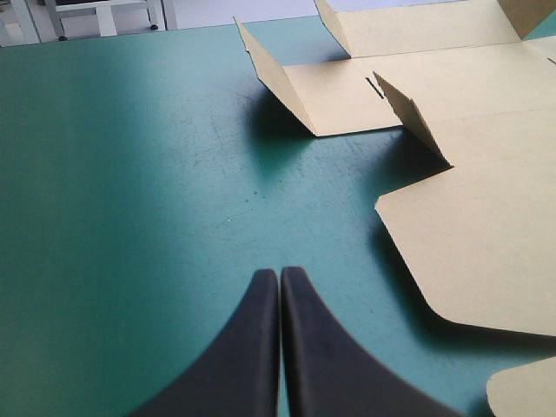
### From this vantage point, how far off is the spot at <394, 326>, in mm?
303 millimeters

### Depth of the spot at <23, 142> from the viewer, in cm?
46.8 centimeters

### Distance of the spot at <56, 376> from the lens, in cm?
27.4 centimeters

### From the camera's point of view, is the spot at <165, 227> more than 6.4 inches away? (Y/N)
Y

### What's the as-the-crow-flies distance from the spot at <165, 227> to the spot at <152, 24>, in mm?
2542 millimeters

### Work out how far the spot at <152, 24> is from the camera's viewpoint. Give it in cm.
261.4 centimeters

